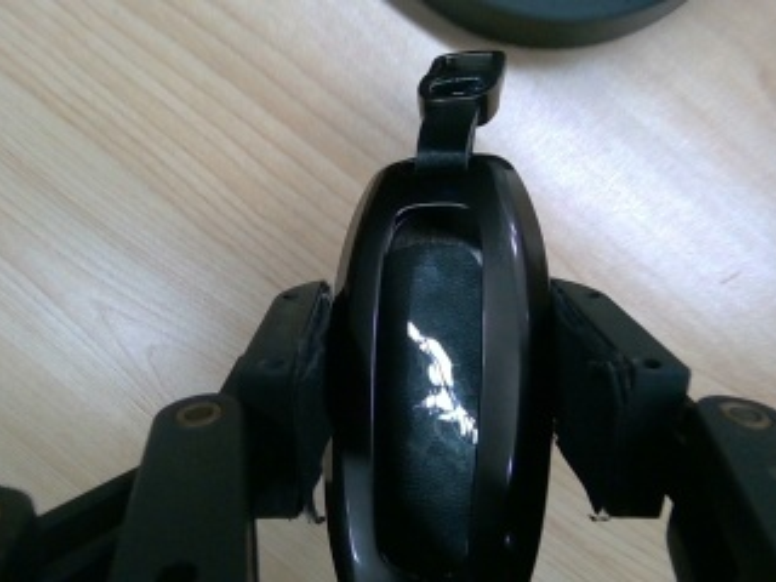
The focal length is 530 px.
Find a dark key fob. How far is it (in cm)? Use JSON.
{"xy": [437, 401], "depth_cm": 8.2}
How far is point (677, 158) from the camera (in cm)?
19.9
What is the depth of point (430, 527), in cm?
8.2
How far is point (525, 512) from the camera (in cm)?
8.2
